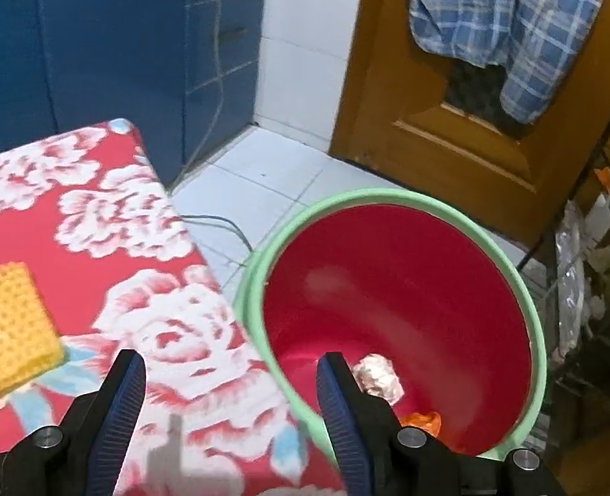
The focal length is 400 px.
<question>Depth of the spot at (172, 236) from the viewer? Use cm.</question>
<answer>about 26 centimetres</answer>
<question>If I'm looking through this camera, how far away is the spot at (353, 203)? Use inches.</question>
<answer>about 14 inches</answer>
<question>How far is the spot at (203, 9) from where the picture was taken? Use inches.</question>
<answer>about 33 inches</answer>
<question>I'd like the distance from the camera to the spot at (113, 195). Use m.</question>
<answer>about 0.28 metres</answer>
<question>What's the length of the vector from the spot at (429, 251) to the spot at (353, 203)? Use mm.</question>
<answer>about 95 millimetres</answer>
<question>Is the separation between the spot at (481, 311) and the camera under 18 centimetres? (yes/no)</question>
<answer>no</answer>
